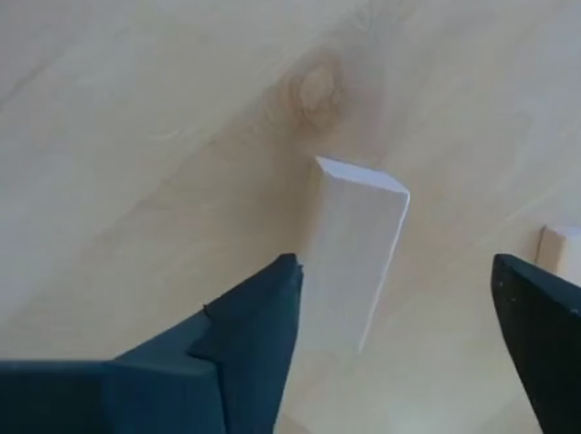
**Question:** How far in front of the end effector tip, along its axis, is the white block seen at <579, 251>, in cm?
**Answer:** about 7.5 cm

**Question:** Looking at the image, how far left or right of the fingertips is the white block seen at <579, 251>, in cm?
**Answer:** right by 9.2 cm

